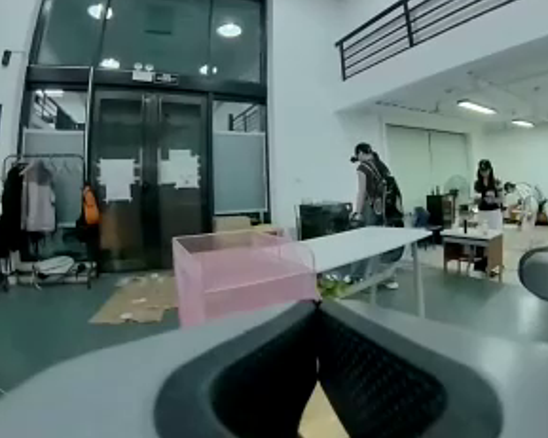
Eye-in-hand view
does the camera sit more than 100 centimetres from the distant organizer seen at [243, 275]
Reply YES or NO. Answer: NO.
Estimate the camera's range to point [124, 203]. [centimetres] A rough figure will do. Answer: 361
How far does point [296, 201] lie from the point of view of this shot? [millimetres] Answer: 4381
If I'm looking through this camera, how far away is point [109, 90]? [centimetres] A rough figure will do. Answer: 334
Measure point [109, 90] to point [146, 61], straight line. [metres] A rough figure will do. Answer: 0.66
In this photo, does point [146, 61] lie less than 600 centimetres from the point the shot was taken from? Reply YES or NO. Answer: YES.
